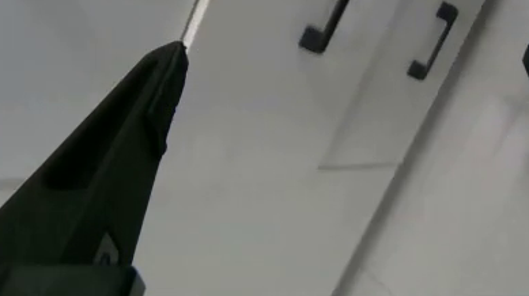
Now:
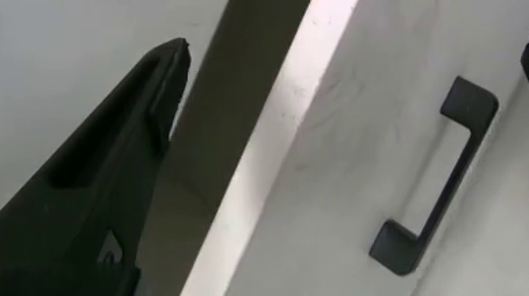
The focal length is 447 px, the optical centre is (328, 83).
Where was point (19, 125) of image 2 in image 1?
out of view
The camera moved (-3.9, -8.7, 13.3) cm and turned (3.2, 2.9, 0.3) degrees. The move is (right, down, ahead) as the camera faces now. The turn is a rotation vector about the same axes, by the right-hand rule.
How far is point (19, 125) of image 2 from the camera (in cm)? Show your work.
Match in image 1: out of view, so can't triangulate
Depth ≈ 12.4 cm
